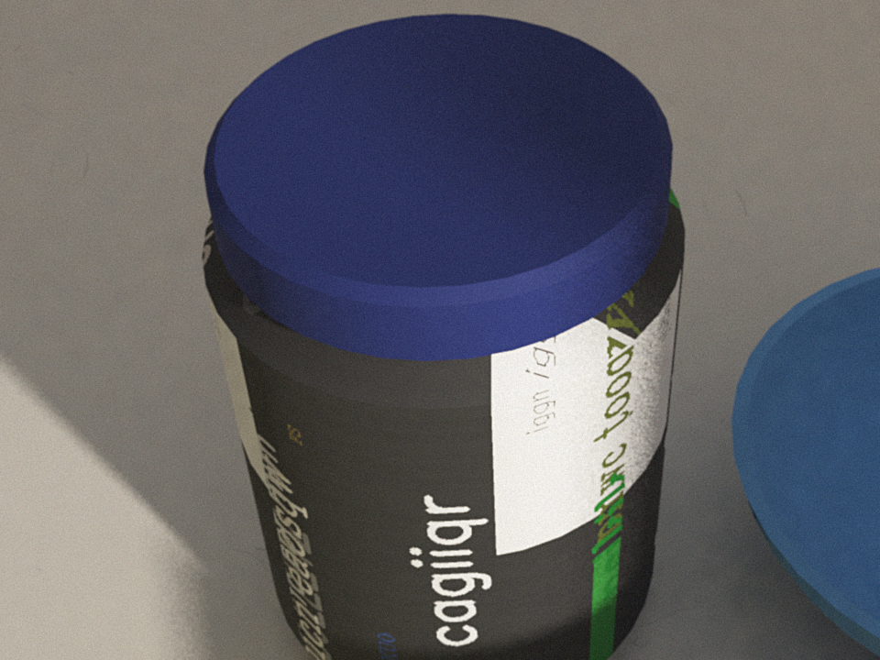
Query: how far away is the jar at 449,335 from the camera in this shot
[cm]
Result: 20.3 centimeters
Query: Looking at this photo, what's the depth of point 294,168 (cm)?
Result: 22.0 centimeters
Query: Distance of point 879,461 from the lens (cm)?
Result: 31.4 centimeters
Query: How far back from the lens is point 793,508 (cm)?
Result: 29.5 centimeters
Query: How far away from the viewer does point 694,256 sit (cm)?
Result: 37.2 centimeters
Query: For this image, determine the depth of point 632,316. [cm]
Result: 21.8 centimeters
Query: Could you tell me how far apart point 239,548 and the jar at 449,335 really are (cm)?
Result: 12.7 centimeters
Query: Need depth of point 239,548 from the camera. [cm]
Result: 31.1 centimeters
